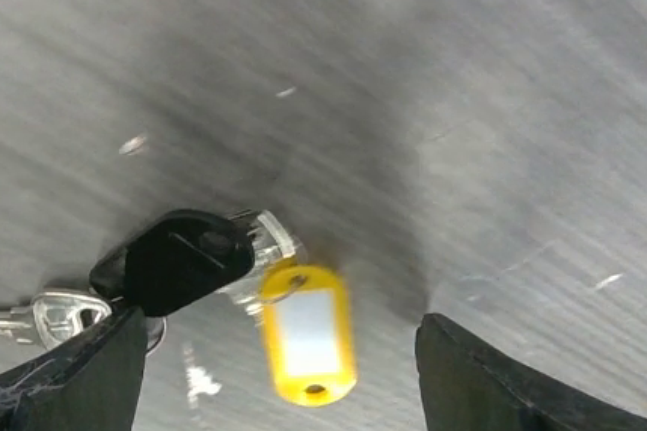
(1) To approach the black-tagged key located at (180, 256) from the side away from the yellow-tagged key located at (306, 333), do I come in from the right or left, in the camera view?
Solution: Left.
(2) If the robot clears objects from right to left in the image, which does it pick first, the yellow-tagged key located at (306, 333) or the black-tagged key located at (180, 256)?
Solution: The yellow-tagged key.
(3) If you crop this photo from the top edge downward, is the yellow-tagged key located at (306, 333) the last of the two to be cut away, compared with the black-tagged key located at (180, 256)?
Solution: Yes.
